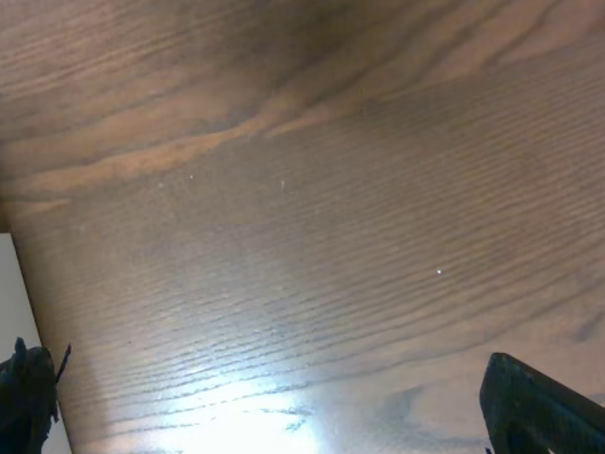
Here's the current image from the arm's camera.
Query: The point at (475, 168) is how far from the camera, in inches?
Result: Looks like 11.2 inches.
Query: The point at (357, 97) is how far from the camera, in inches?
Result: Looks like 11.2 inches.
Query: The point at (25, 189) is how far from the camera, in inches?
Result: Looks like 11.1 inches.
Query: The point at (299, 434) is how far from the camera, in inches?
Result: Looks like 11.2 inches.
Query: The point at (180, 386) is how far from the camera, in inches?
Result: Looks like 11.1 inches.
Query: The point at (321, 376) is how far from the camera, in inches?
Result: Looks like 11.2 inches.
